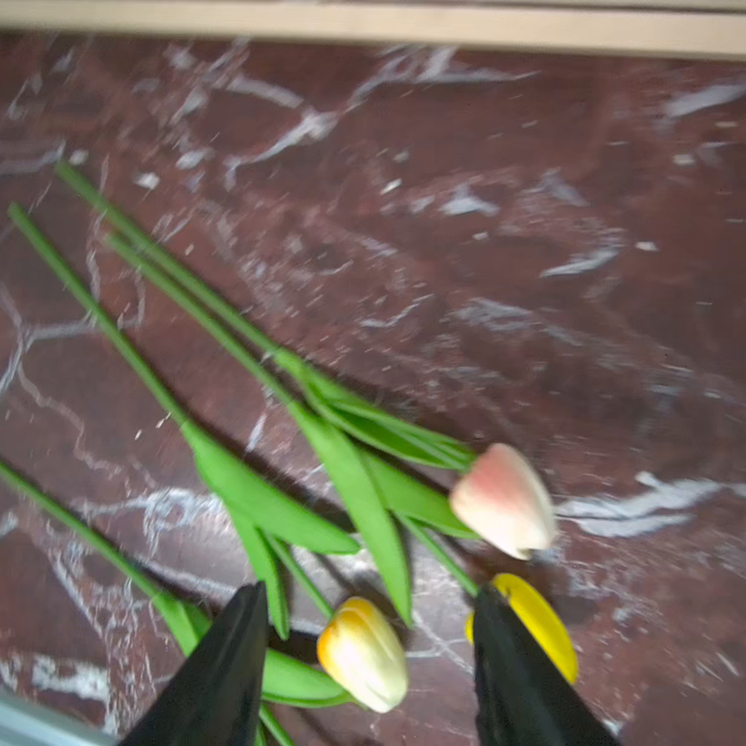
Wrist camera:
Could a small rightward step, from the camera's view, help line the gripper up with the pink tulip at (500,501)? yes
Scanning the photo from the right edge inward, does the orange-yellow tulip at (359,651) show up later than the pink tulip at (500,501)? yes
